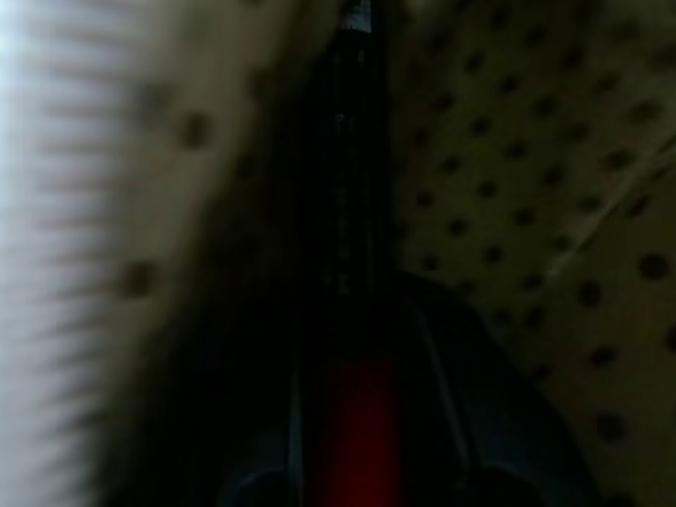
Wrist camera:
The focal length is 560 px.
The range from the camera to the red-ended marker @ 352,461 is 7.7 cm.
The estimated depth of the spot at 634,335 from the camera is 7.5 cm.
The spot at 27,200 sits 6.7 cm from the camera.
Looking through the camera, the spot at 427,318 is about 7.7 cm away.
